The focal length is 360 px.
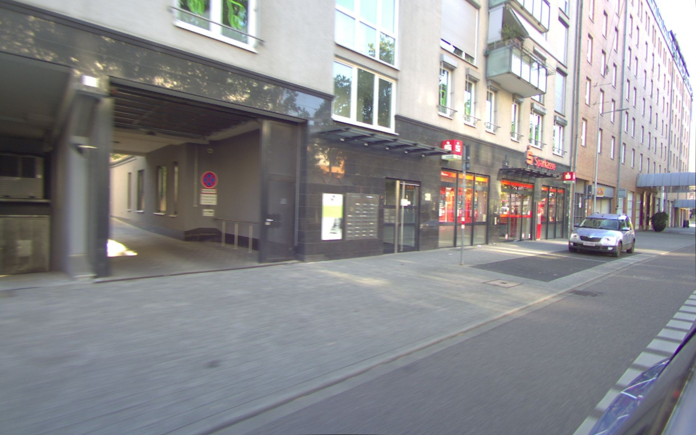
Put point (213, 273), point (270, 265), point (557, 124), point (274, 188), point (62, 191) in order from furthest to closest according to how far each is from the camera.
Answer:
point (62, 191) → point (557, 124) → point (274, 188) → point (270, 265) → point (213, 273)

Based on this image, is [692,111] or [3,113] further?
[692,111]

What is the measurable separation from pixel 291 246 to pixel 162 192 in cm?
904

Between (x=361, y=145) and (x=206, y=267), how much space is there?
5.33 meters

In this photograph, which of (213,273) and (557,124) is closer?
(213,273)

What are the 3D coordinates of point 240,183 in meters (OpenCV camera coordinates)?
(-3.44, -0.98, 12.08)

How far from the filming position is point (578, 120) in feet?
74.5

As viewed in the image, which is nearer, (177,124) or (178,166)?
(177,124)

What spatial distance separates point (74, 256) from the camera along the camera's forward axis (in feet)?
23.9

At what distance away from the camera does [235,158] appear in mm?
12347

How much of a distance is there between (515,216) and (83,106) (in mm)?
20290

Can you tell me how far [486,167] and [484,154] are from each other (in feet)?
1.83

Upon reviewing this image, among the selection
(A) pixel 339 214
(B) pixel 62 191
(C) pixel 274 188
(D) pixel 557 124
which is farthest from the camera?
(B) pixel 62 191

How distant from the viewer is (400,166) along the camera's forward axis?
38.0 feet

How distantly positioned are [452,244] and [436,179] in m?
2.72

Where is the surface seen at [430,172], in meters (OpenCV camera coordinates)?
(3.06, -1.37, 12.60)

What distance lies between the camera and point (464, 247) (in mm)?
13554

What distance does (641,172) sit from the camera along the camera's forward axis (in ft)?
117

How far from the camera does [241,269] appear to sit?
7772 millimetres

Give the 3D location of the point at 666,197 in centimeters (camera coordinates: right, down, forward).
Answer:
(4075, -195, 4541)

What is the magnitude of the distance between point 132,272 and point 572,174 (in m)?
23.1

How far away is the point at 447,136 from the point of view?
524 inches

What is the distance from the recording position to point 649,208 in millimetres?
40257
